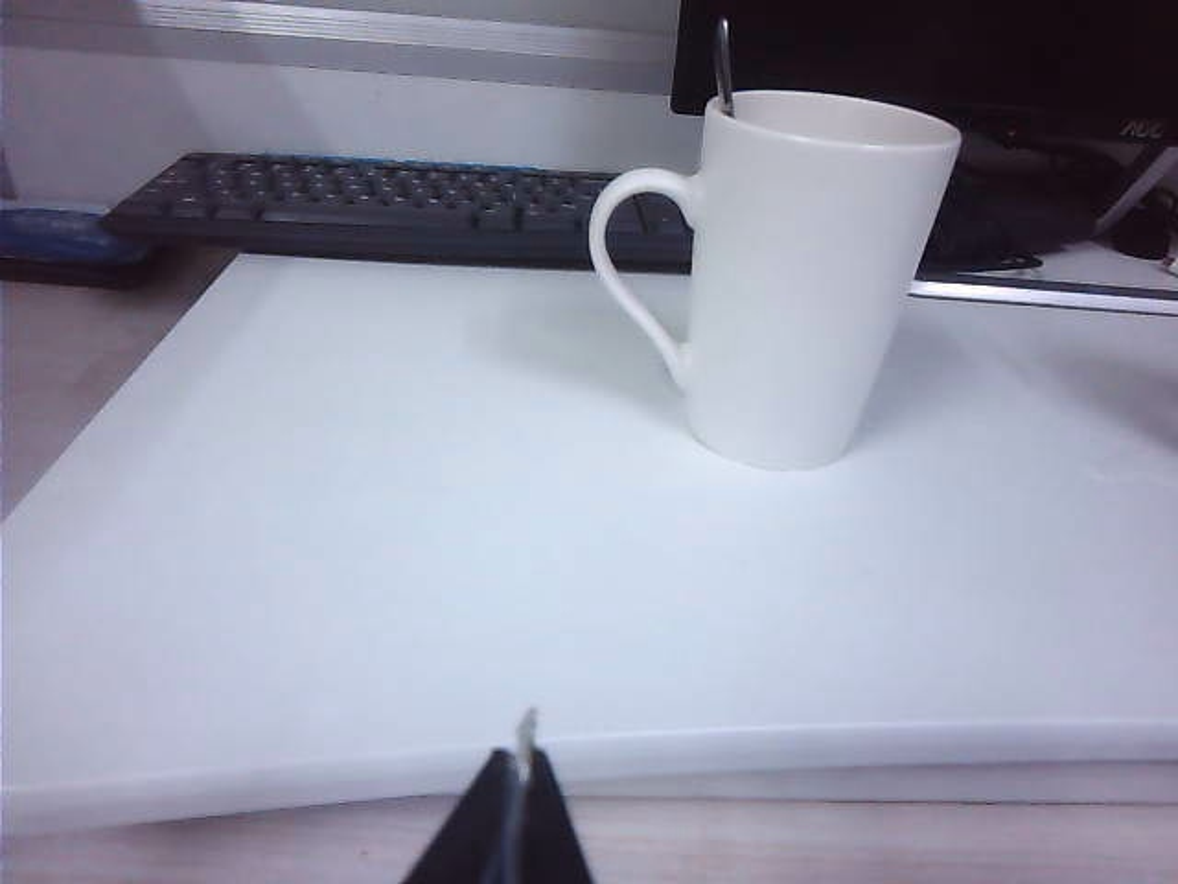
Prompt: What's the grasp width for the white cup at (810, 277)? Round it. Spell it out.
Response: four inches

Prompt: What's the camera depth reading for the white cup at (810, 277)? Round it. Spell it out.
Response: eleven inches

